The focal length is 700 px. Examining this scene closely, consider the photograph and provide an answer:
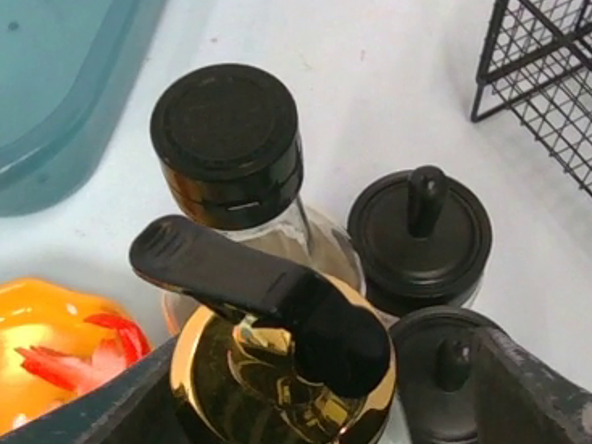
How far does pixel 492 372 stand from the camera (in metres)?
0.128

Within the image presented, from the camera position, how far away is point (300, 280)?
0.073 meters

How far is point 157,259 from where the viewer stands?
8.7 centimetres

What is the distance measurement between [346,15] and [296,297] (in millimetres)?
462

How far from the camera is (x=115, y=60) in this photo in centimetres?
39.8

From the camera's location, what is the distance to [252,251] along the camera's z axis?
0.078 meters

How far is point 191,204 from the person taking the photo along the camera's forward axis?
0.151m

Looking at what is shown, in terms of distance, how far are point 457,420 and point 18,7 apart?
44.2cm

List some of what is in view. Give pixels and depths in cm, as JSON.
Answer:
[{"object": "black-capped bottle", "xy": [225, 144], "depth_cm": 14.3}]

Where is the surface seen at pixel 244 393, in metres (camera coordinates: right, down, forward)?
(-0.007, 0.025, 0.101)

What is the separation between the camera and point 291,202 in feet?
0.518

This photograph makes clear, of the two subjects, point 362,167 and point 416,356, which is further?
point 362,167

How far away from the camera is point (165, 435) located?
0.382 ft

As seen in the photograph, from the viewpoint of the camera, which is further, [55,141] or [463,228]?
[55,141]

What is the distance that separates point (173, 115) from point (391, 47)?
0.365 meters

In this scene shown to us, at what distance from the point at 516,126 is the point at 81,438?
16.03 inches

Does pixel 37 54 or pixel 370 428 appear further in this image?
pixel 37 54

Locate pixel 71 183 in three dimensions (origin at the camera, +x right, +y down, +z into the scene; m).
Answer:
(-0.134, -0.023, 0.429)
